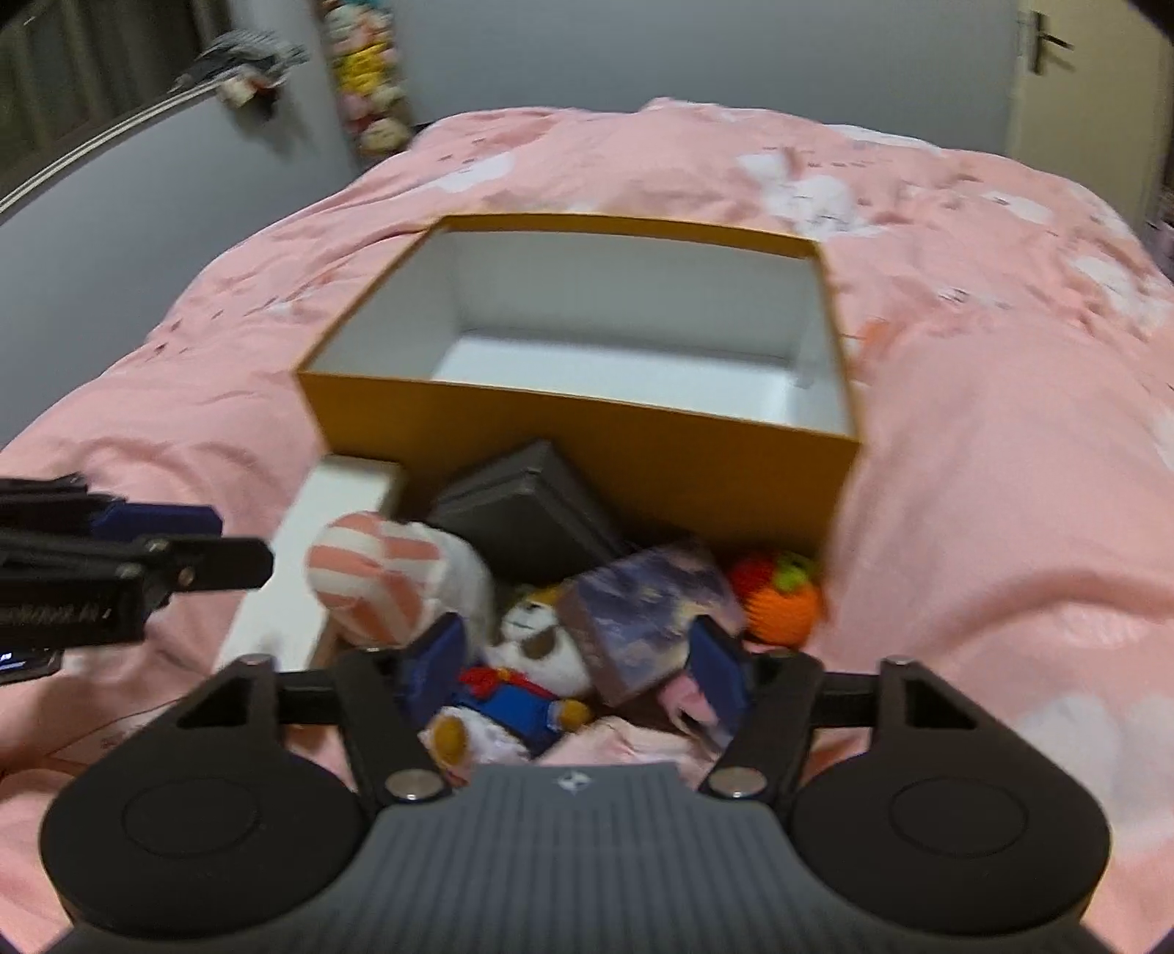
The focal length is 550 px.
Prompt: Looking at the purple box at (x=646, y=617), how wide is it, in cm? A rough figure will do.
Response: Around 7 cm

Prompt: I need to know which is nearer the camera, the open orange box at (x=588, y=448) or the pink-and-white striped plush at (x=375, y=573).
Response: The pink-and-white striped plush

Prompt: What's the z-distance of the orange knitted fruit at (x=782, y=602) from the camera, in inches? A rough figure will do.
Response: Around 11 in

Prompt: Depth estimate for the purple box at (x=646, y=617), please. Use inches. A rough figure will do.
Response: Around 11 in

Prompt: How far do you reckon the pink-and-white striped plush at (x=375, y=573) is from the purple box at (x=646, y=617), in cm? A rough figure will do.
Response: Around 14 cm

